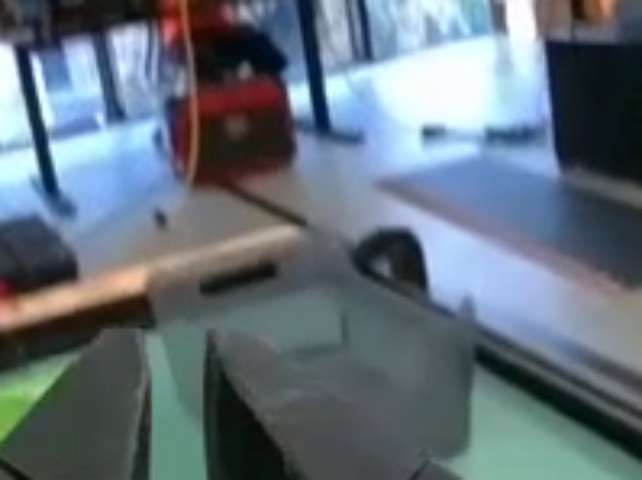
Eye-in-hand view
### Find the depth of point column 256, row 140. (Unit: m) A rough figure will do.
approximately 4.0 meters

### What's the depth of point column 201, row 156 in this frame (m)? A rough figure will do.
approximately 4.0 meters

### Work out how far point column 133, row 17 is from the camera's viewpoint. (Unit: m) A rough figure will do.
approximately 3.7 meters

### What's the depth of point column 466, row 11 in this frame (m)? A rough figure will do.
approximately 5.4 meters

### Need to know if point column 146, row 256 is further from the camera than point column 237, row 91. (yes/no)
no

